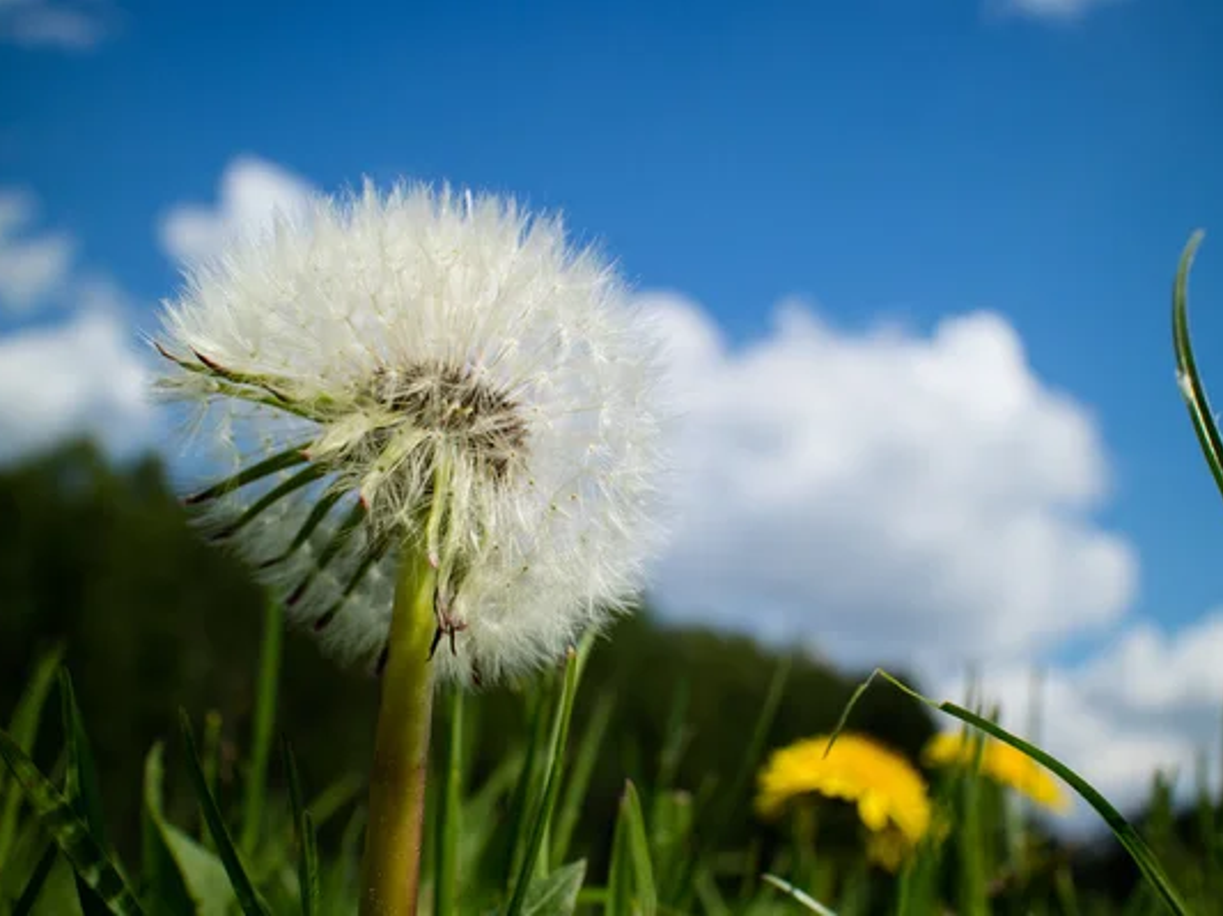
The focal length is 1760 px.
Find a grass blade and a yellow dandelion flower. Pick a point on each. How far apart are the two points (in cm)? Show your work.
Grass blade: at (262, 724), depth ≈ 29.0 cm
Yellow dandelion flower: at (854, 786), depth ≈ 39.4 cm
Gap in the image plane ≈ 11.4 cm
Depth gap = 39.4 - 29.0 = 10.4 cm
Straight-line distance = sqrt(gap in the image plane^2 + depth gap^2) = sqrt(11.4^2 + 10.4^2) = 15.4 cm
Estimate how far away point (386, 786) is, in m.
0.223
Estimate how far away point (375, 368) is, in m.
0.246
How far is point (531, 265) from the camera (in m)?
0.258
